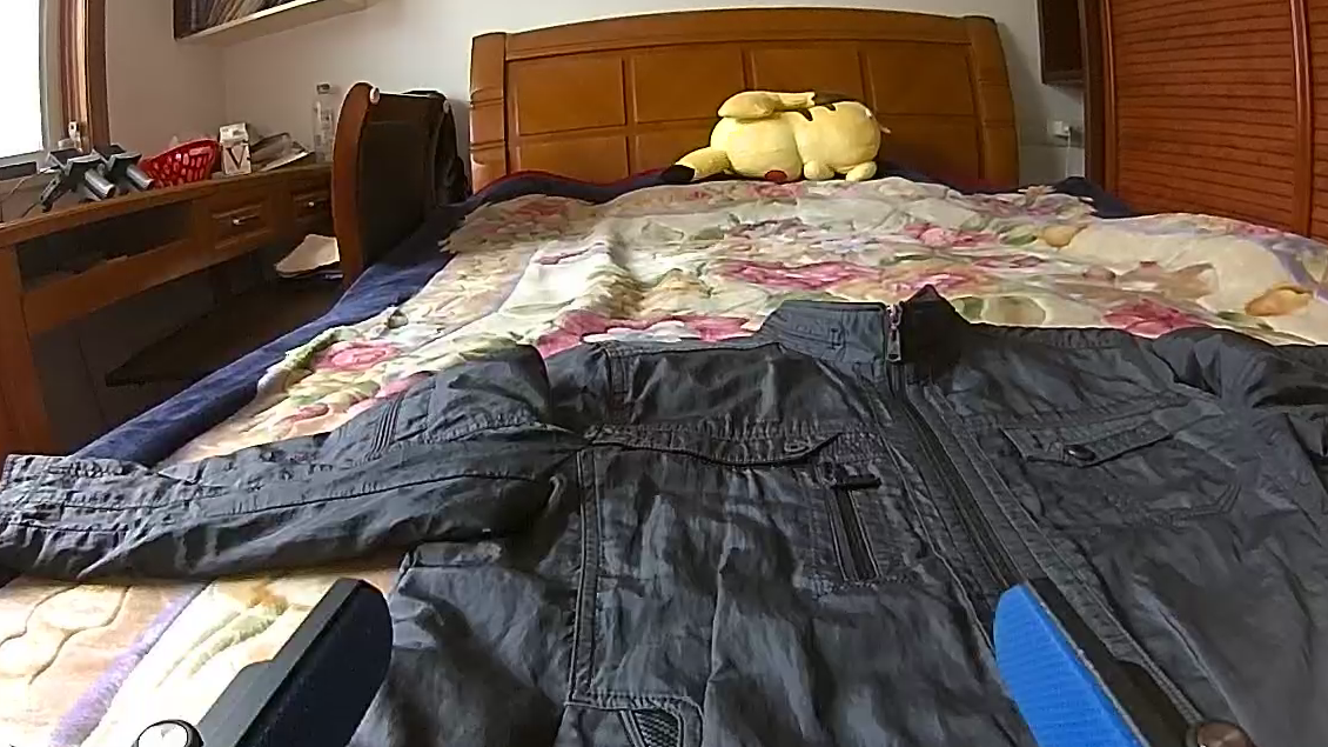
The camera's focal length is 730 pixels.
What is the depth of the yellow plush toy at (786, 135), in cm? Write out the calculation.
Actual size ≈ 37.2 cm
Edge pixels: (711, 135), (881, 137)
Size in the image = √((881 − 711)² + (137 − 135)²) = 170 px
Distance = focal length × actual size / size in the image = 730 × 37.2 / 170 = 159.7 cm
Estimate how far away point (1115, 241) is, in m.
0.91
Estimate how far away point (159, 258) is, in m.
1.10
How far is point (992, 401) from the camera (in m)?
0.46
